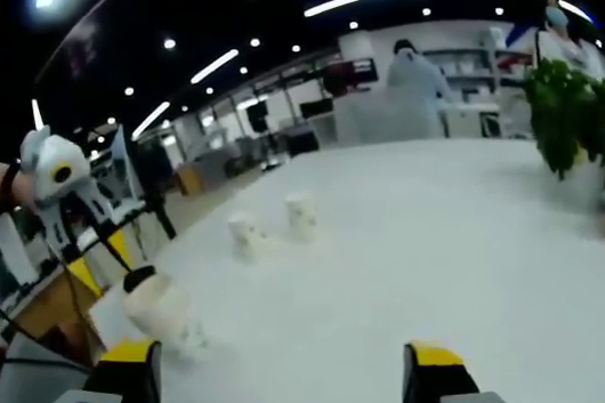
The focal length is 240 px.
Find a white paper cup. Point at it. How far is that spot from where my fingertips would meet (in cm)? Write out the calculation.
Where the fingertips would meet: pixel (299, 338), depth ≈ 12.8 cm
White paper cup: pixel (301, 206), depth ≈ 39.9 cm
Forward = object depth - fingertip depth = 39.9 - 12.8 = 27.1 cm
Right of the fingertips ≈ 2.7 cm
Down from the fingertips ≈ -11.0 cm
Straight-line distance = √(forward² + right² + down²) = √(27.1² + 2.7² + (-11.0)²) = 29.4 cm
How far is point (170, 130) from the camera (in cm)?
497.3
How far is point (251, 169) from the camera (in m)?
5.51
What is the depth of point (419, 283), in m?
0.26
